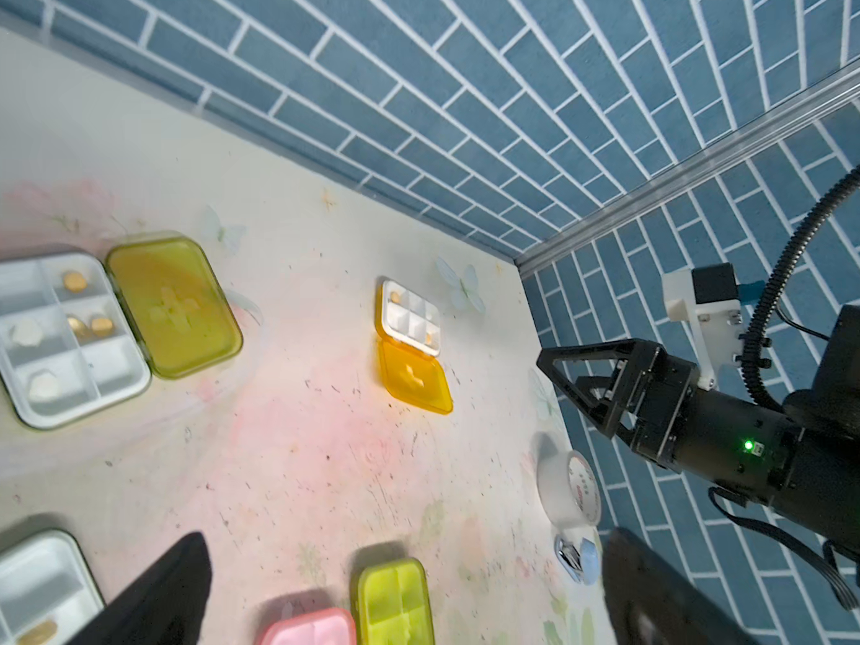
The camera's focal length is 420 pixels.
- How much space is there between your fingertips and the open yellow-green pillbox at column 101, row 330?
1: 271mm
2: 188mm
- 1
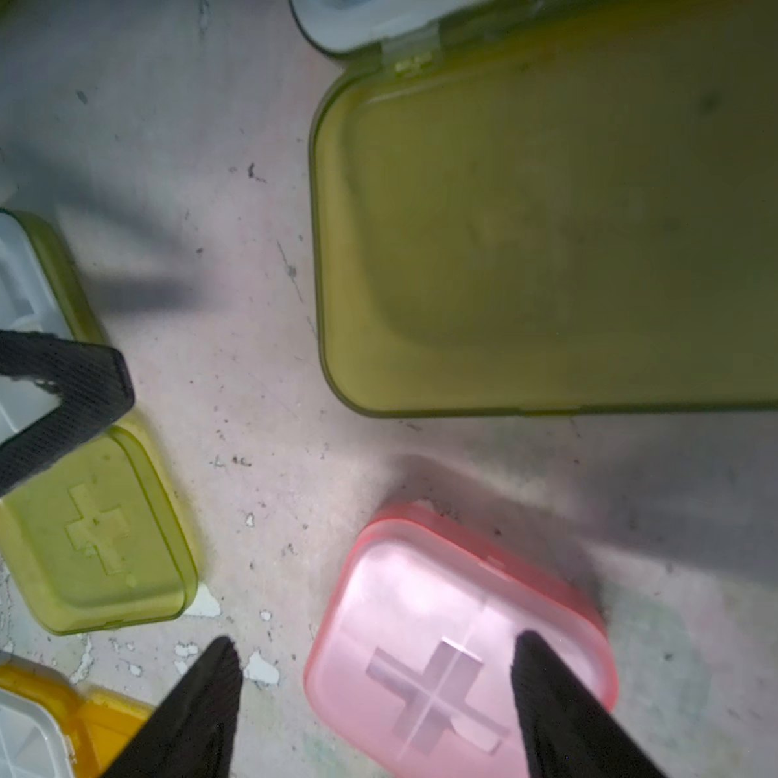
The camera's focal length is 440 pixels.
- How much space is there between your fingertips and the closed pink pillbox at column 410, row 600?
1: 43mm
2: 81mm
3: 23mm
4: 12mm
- 3
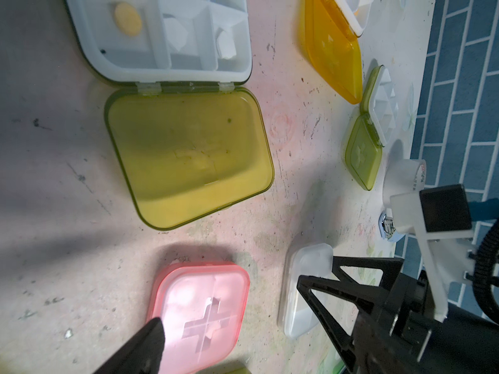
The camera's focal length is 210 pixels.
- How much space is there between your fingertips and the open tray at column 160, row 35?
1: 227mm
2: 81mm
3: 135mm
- 3
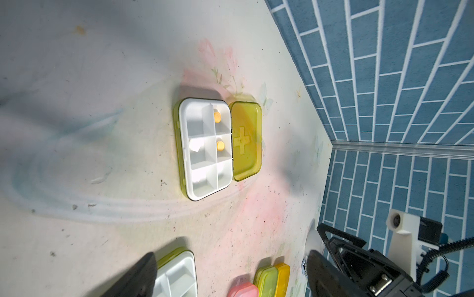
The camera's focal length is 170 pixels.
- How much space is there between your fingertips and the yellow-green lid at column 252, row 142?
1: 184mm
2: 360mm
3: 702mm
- 1
